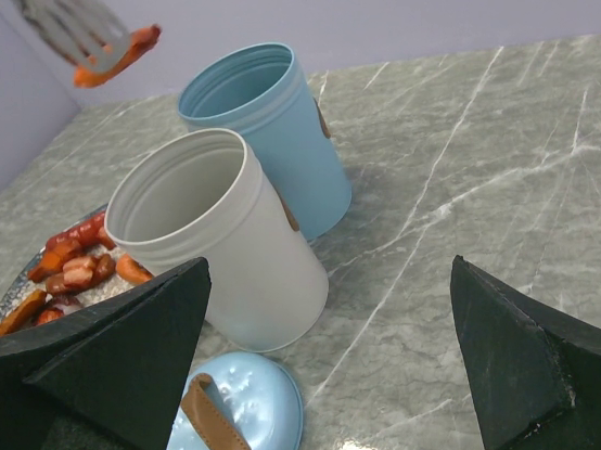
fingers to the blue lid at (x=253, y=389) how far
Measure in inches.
roughly 7.7 inches
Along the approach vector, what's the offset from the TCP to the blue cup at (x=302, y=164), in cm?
roughly 18.9 centimeters
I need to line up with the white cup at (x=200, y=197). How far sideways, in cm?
10.9 centimeters left
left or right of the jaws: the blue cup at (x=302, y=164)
left
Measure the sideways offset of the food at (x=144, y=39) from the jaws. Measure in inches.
5.6 inches left
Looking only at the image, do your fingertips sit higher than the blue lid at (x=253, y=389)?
yes
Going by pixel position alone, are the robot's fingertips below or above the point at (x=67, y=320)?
above
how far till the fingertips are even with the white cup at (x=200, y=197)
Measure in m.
roughly 0.146 meters
